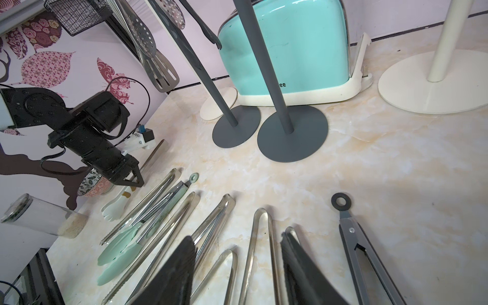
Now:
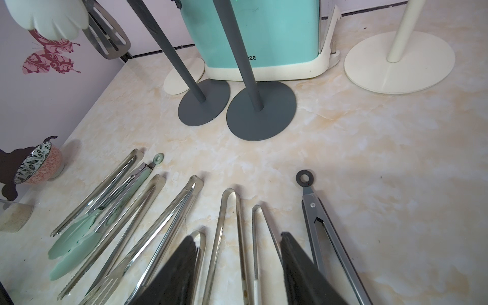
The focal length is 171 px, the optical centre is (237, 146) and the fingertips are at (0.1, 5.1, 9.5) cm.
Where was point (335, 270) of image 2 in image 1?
out of view
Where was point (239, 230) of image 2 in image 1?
[271, 252]
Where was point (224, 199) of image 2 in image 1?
[256, 219]
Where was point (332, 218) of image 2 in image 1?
[376, 247]
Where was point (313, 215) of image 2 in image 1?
[353, 242]
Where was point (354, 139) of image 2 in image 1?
[396, 161]
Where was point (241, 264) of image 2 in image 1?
[274, 290]
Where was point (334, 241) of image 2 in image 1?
[380, 272]
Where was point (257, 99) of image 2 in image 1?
[288, 122]
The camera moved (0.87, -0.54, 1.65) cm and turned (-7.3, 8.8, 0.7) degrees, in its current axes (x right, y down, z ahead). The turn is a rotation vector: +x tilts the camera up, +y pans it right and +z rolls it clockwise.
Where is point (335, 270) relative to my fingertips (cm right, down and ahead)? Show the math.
Same point in image 1: out of view, so can't triangulate
Depth ≈ 18.9 cm
Right of the camera ≈ 10.8 cm
Down from the camera ≈ 12.8 cm
Offset = (right, down, depth) − fingertips = (10.8, 12.8, 18.9) − (0.1, 5.1, 9.5) = (10.7, 7.7, 9.4) cm
Between the fingers? no
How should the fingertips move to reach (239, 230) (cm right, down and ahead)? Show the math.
Same point in image 1: (271, 252)
Lens distortion: small
Corrected for the turn = (271, 252) rotated by (7.3, -8.8, -0.7) degrees = (244, 222)
Disparity in y = 222 − 230 = -8 px, too small to triangulate
Depth ≈ 23.7 cm
Right of the camera ≈ 0.2 cm
Down from the camera ≈ 10.8 cm
Offset = (right, down, depth) − fingertips = (0.2, 10.8, 23.7) − (0.1, 5.1, 9.5) = (0.1, 5.7, 14.2) cm
Between the fingers? no
